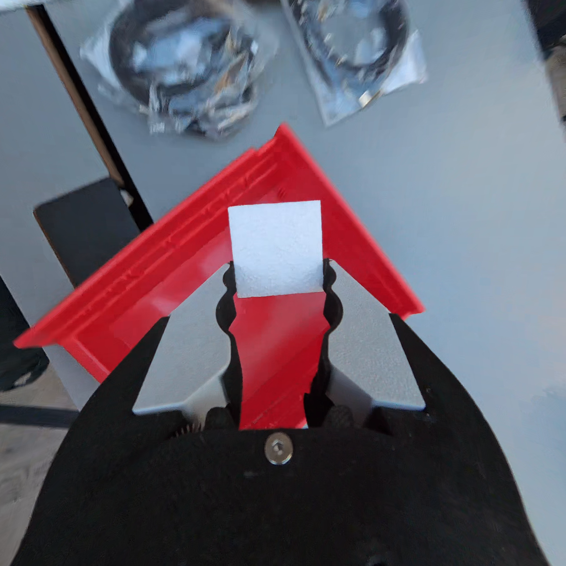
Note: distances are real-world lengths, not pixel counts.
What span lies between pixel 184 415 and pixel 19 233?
14.13 inches

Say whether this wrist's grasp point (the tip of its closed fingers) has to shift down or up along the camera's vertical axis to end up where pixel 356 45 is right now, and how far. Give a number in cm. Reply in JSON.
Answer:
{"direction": "up", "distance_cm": 27.7}

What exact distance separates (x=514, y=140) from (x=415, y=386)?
464mm

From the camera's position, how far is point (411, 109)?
0.32 m

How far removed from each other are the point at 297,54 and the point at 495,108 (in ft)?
0.94

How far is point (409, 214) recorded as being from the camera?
0.33m

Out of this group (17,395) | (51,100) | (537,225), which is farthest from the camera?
(17,395)

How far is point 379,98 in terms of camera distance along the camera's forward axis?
312 mm

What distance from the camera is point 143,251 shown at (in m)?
0.21

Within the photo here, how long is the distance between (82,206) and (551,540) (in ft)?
3.21

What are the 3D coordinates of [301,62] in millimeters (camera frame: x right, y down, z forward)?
(23, -277, 297)

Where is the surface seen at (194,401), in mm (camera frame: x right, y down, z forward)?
(-24, 32, 63)

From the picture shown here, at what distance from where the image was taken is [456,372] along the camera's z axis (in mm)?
348

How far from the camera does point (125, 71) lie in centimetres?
24.0

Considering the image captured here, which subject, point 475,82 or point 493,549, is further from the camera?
point 475,82

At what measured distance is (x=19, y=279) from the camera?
275mm

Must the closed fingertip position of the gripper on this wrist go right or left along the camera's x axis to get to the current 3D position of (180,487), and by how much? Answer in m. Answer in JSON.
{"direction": "left", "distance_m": 0.018}

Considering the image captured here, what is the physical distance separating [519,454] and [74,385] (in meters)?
0.70

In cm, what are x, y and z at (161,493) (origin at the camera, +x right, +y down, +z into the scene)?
(-2.3, 3.9, 4.4)

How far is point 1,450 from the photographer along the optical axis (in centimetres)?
104.6

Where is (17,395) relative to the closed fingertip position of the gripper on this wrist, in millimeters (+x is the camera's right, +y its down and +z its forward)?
(-1168, 510, 892)

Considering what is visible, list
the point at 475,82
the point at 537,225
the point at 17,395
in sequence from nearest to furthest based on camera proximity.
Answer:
the point at 475,82 < the point at 537,225 < the point at 17,395

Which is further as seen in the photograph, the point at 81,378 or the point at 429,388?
the point at 81,378

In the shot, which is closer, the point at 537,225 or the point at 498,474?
the point at 498,474

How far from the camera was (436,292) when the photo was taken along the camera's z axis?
0.34 m

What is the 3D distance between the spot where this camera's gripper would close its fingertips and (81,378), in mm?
306

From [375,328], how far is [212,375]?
57 mm
